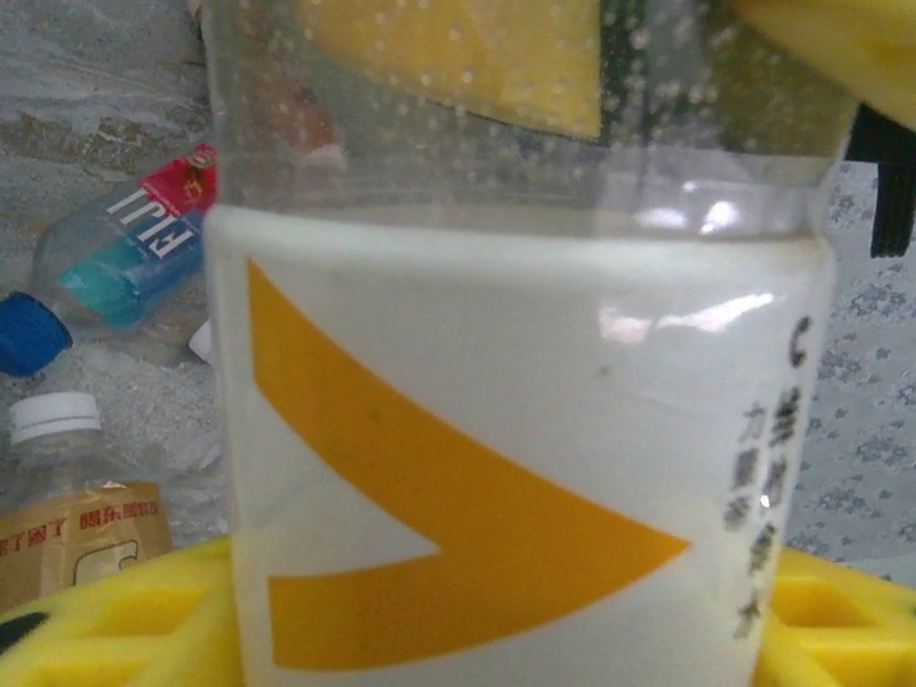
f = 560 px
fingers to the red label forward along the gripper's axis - 22.0 cm
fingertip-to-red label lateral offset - left 14.8 cm
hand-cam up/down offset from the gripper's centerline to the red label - up 2.2 cm
